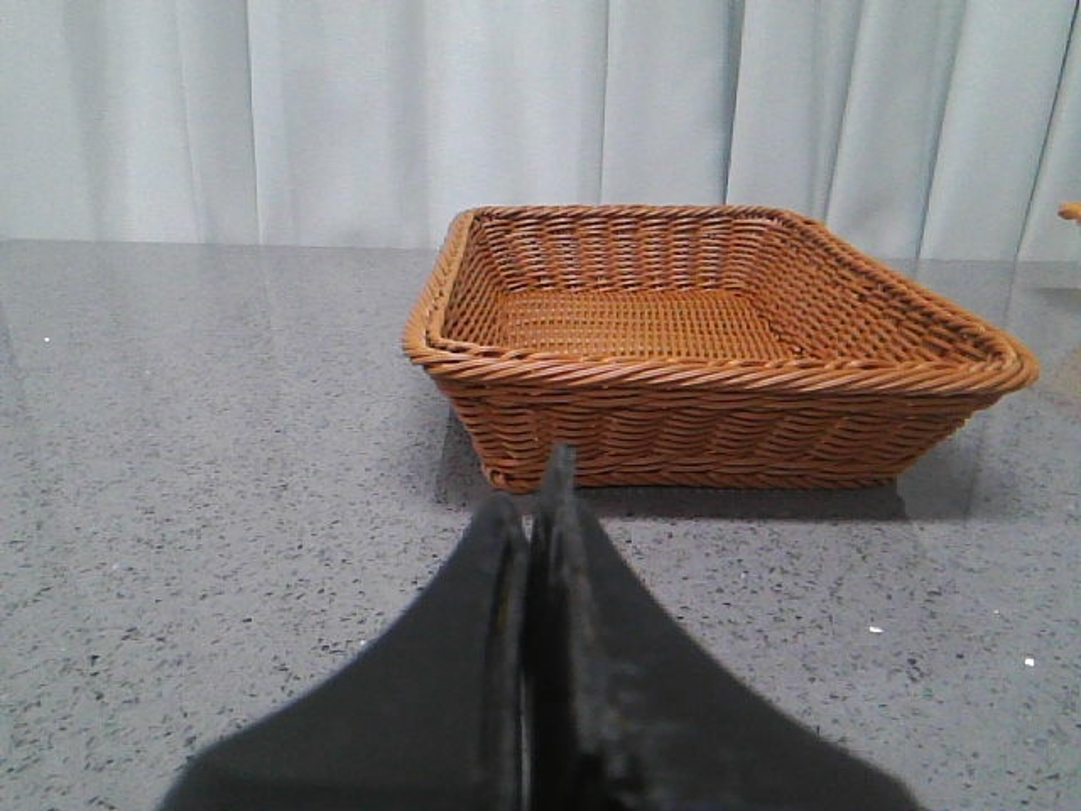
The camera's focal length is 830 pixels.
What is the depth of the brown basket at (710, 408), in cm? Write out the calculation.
Physical size ≈ 23.8 cm
Opposite edges: (404, 351), (1019, 342)
Apparent size = √((1019 − 404)² + (351 − 342)²) = 615 px
Depth = focal length × physical size / apparent size = 830 × 23.8 / 615 = 32.1 cm
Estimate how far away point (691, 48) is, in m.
0.721
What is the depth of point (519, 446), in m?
0.322
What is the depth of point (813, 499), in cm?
34.0
